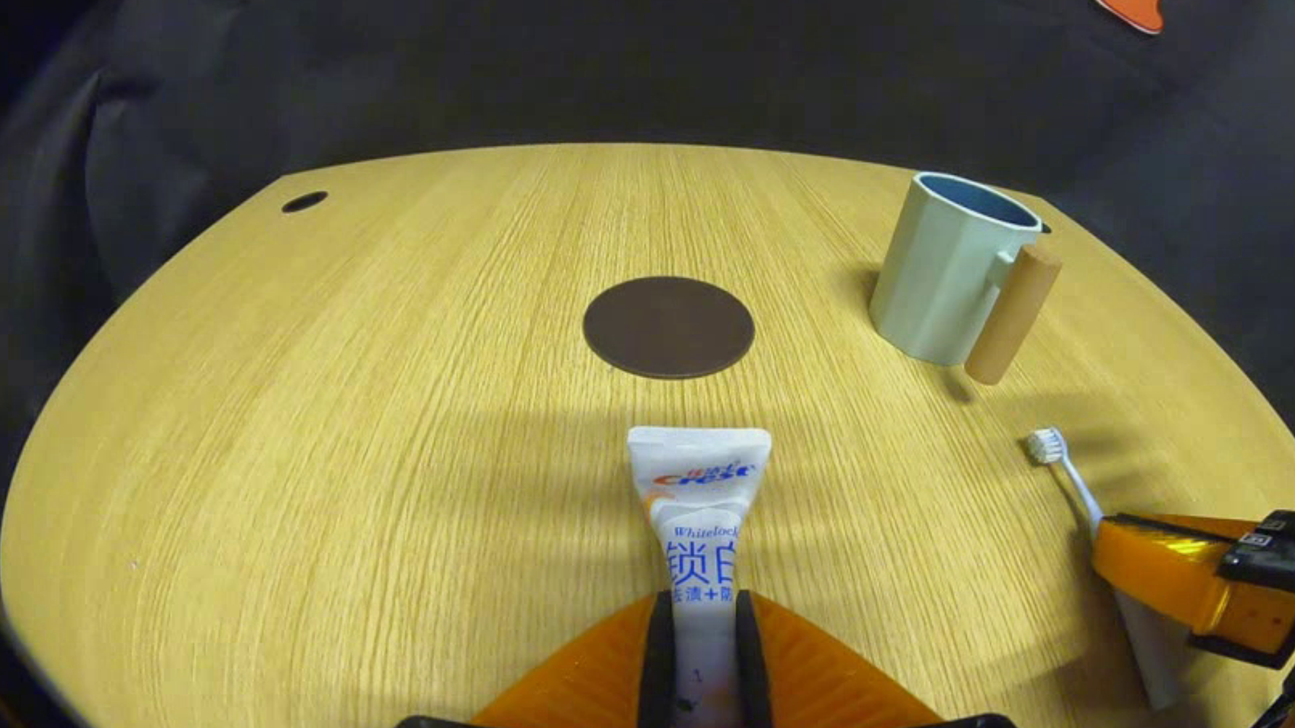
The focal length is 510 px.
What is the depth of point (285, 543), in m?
0.147
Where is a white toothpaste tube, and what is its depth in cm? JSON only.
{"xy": [699, 502], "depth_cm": 15.3}
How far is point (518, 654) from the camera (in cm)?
13.8
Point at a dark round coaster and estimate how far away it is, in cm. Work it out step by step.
Location: (667, 327)
Endpoints: (582, 328), (754, 328)
Apparent size = 754 − 582 = 172 px
True size ≈ 9.2 cm
Distance = focal length × true size / apparent size = 510 × 9.2 / 172 = 27.3 cm
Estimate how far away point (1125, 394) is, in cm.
27.3
